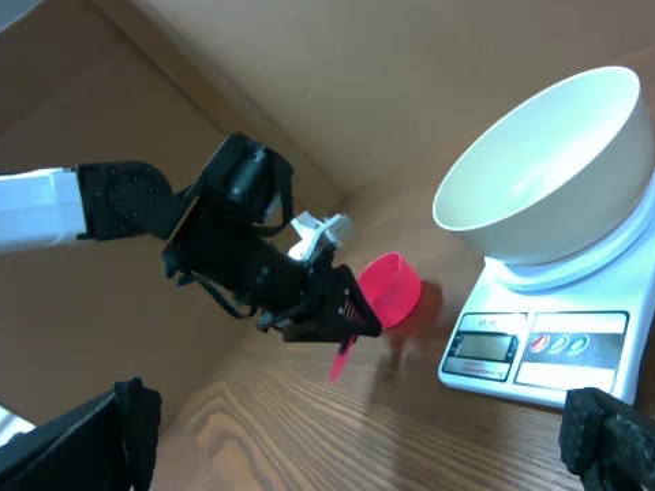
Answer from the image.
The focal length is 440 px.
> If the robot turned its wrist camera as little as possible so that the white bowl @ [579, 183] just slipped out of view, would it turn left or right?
Left.
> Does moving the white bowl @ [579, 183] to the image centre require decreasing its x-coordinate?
Yes.
